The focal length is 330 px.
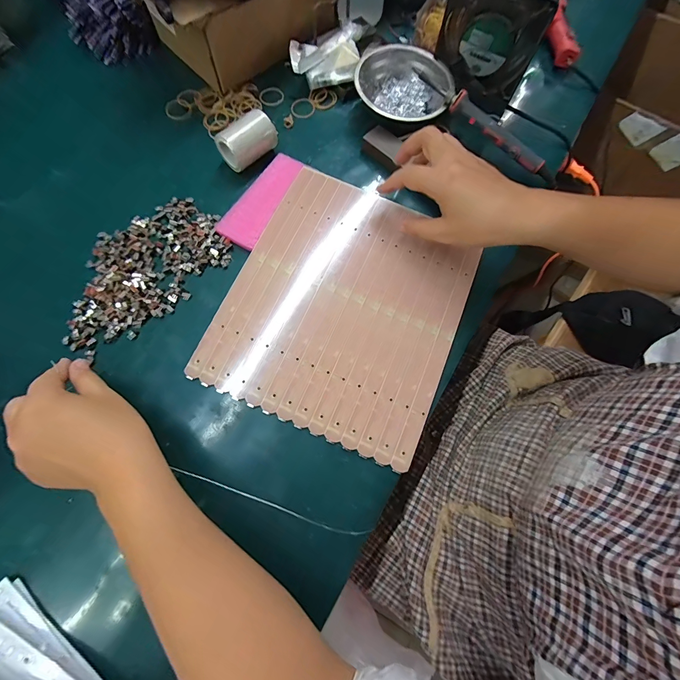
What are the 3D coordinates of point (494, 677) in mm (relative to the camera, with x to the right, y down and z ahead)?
(162, 353, 342)

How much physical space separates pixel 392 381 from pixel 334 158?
0.990ft

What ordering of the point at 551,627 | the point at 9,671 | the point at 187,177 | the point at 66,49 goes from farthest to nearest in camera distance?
1. the point at 66,49
2. the point at 187,177
3. the point at 9,671
4. the point at 551,627

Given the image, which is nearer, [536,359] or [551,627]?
[551,627]

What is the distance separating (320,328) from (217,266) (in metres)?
0.141

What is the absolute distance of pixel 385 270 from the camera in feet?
1.221

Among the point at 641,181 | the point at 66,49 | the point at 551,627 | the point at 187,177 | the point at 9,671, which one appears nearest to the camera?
the point at 551,627

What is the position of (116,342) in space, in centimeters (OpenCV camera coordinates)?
(-23.2, 0.3, 33.9)

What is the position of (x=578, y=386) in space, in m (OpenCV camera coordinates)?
(0.269, 0.052, 0.368)

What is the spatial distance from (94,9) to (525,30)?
569 millimetres

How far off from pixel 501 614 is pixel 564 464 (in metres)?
0.192

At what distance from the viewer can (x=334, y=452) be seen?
1.031ft

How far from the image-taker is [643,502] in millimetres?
197

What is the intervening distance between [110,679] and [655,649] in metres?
0.368

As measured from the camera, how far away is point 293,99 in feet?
1.505

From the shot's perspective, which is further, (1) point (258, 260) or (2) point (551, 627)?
(1) point (258, 260)

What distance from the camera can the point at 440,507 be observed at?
1.282 feet

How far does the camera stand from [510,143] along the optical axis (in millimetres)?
405

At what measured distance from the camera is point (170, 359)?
33.6 centimetres

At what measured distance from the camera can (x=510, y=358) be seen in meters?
0.470

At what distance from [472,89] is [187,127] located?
395mm

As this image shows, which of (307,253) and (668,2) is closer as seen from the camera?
(307,253)

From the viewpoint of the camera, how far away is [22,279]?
1.219ft
